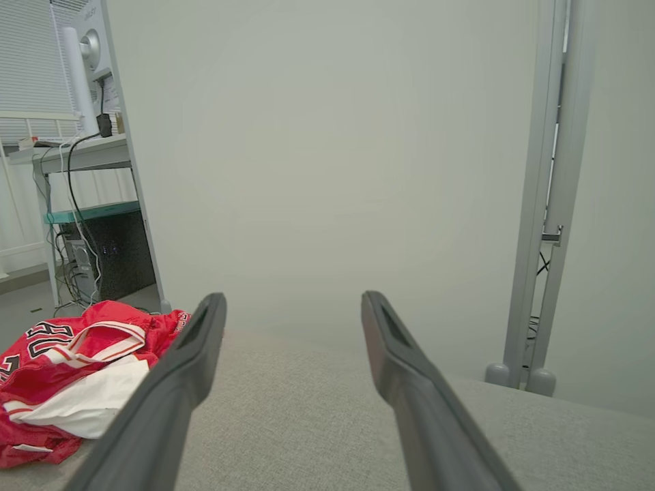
The garment at 51,382 sits twenty-eight centimetres from the camera.
The distance between the lens and point 546,168 is fifty-five centimetres.
Between point 50,328 and point 125,95, the object deeper in the scene is point 125,95.
